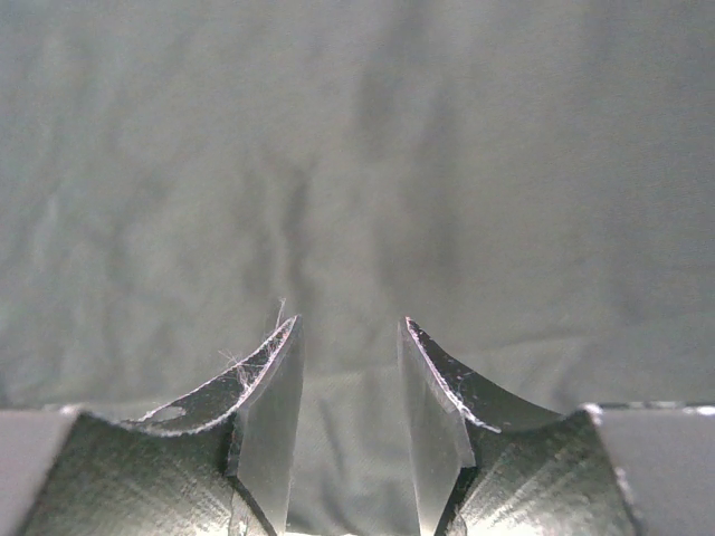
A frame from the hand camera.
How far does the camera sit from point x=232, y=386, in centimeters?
8.9 centimeters
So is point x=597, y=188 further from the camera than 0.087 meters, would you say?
Yes
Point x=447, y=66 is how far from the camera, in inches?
7.2 inches
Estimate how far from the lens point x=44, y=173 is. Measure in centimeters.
23.1 centimeters
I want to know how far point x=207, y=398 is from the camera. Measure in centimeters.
8.3 centimeters
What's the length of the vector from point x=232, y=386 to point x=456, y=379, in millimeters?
47 millimeters
